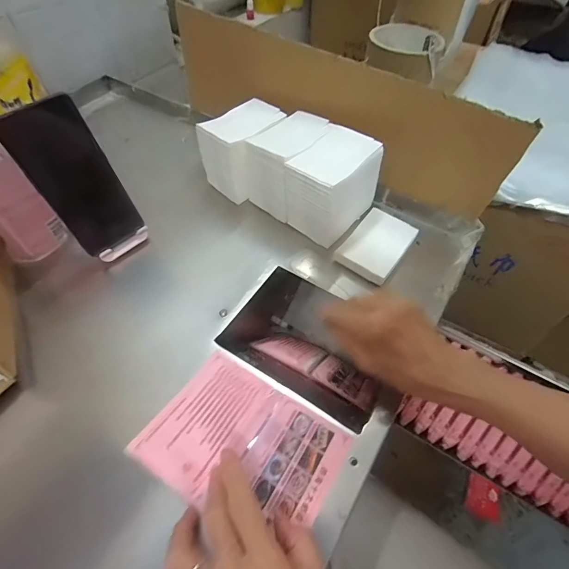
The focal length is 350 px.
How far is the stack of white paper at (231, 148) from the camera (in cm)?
48.6
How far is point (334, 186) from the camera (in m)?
0.388
